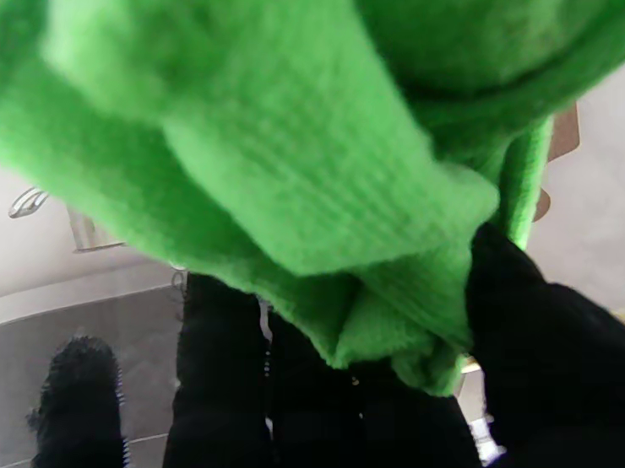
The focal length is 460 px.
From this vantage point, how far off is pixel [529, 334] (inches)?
2.8 inches
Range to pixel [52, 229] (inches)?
20.8 inches
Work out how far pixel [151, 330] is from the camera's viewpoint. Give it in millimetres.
530 millimetres
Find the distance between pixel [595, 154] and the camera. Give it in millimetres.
525 millimetres
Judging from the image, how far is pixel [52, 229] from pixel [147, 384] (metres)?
0.206 metres
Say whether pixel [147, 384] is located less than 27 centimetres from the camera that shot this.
Nope
